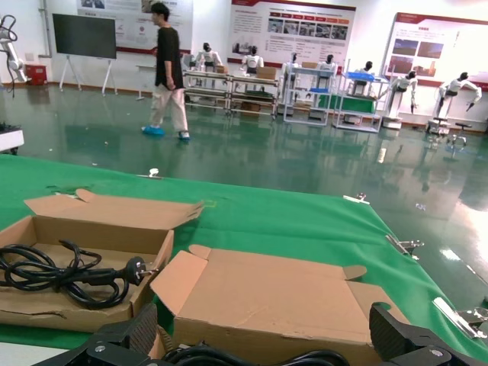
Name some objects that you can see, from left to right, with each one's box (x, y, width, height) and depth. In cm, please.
- open cardboard box: [0, 190, 203, 142], 50.8 cm
- black power cable: [0, 240, 156, 69], 44.5 cm
- red box: [26, 65, 21, 20], 616.9 cm
- black display screen: [53, 14, 64, 45], 604.4 cm
- white wall poster: [77, 0, 116, 53], 628.0 cm
- open cardboard box: [150, 246, 258, 120], 37.3 cm
- metal rack: [184, 71, 48, 40], 630.7 cm
- white wall poster: [229, 0, 126, 67], 624.1 cm
- metal rack: [230, 76, 49, 44], 613.3 cm
- metal rack: [332, 59, 58, 74], 640.1 cm
- metal clamp: [386, 234, 39, 22], 65.5 cm
- white wall poster: [386, 13, 102, 77], 597.6 cm
- metal clamp: [433, 297, 55, 42], 45.4 cm

